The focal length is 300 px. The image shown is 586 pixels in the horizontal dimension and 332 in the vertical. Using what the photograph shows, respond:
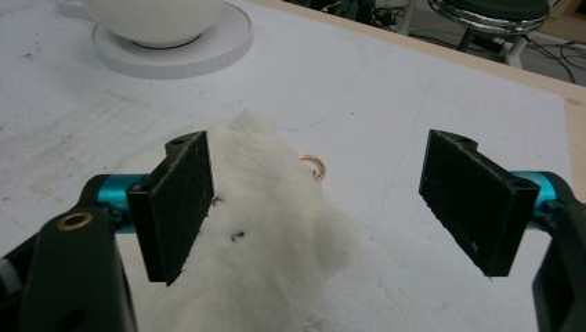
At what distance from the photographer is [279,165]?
0.22 m

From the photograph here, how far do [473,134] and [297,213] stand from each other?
0.565 feet

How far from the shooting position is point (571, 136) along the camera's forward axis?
10.27 inches

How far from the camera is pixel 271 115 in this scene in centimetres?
25.8

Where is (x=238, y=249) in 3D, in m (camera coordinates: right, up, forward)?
(-0.032, -0.049, 0.177)

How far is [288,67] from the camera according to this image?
0.31 metres

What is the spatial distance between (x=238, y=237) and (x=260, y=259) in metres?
0.02

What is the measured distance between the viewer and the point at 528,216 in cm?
7.4

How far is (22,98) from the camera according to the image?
25.6 cm

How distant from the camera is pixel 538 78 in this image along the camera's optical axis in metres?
0.32

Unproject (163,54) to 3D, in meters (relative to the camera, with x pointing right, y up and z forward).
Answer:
(-0.125, 0.108, 0.290)

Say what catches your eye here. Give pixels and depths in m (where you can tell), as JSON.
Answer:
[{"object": "small gold ring", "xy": [315, 165]}, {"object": "stand", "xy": [180, 53], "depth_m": 0.293}, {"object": "plush", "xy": [277, 234], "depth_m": 0.184}]

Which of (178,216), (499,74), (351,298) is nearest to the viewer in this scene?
(178,216)

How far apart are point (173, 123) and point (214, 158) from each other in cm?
5.4

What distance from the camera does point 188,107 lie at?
260 millimetres

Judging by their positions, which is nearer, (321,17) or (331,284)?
(331,284)

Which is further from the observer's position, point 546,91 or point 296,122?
point 546,91

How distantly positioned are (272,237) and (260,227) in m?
0.01
